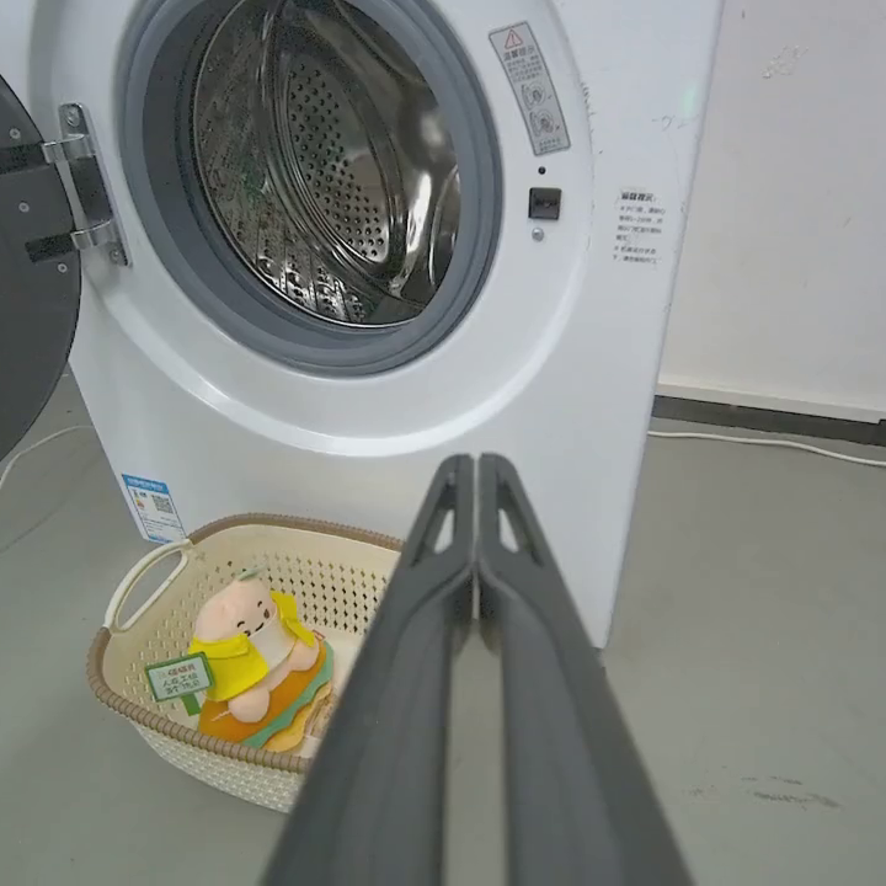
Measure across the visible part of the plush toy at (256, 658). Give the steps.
True size ≈ 13.9 cm
Endpoints: (192, 642), (328, 677)
Size in pixels = √((328 − 192)² + (677 − 642)²) = 140 px
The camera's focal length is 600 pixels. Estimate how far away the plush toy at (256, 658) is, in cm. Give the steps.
Depth = focal length × true size / size in pixels = 600 × 13.9 / 140 = 59.6 cm
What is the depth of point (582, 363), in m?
0.47
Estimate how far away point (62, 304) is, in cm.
53.9
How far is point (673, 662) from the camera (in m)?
0.67
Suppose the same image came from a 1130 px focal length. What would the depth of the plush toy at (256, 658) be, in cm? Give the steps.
Depth = focal length × true size / size in pixels = 1130 × 13.9 / 140 = 112.2 cm
